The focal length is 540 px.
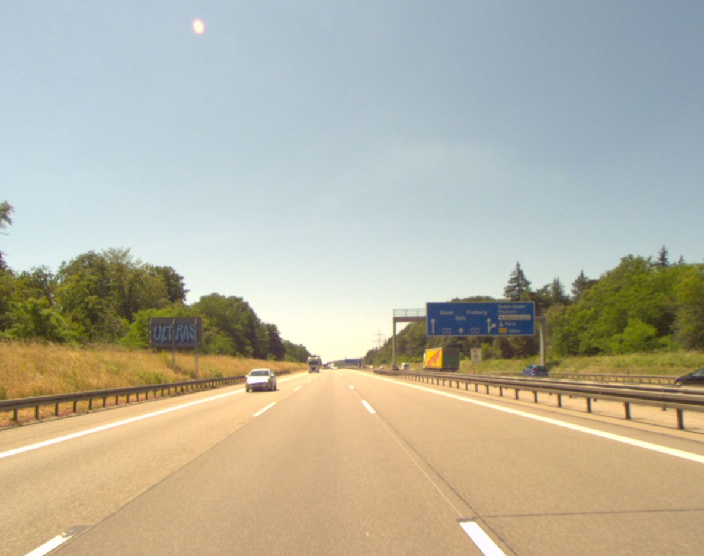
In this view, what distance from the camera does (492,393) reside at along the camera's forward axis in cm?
2436

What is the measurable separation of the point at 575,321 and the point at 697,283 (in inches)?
972

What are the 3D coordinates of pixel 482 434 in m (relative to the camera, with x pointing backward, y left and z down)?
(-11.42, -2.80, 3.41)

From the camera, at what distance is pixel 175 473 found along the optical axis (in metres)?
8.14

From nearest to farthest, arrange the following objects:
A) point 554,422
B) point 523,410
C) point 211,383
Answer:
1. point 554,422
2. point 523,410
3. point 211,383

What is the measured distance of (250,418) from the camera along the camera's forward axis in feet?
54.8

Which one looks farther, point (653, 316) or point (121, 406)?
point (653, 316)

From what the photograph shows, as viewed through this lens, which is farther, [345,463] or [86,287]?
[86,287]

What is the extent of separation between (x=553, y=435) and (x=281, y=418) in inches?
328

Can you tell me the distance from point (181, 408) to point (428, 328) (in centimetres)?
5332

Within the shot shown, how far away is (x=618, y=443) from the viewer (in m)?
9.79

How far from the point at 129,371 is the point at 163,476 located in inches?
985

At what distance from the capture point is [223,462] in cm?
898

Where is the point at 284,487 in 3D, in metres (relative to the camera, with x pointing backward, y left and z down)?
(-6.95, 0.93, 2.86)

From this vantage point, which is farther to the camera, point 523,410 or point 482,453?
point 523,410

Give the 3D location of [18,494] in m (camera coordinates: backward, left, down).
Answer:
(-6.98, 4.70, 3.02)

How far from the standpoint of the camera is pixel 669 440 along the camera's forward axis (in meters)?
9.85

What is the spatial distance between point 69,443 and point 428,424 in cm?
882

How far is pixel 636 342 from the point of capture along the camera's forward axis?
62.8 metres

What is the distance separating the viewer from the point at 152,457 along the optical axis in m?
9.68

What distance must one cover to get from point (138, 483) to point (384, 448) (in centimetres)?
450

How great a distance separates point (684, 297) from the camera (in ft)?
187

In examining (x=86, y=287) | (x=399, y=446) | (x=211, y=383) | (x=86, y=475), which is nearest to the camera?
(x=86, y=475)
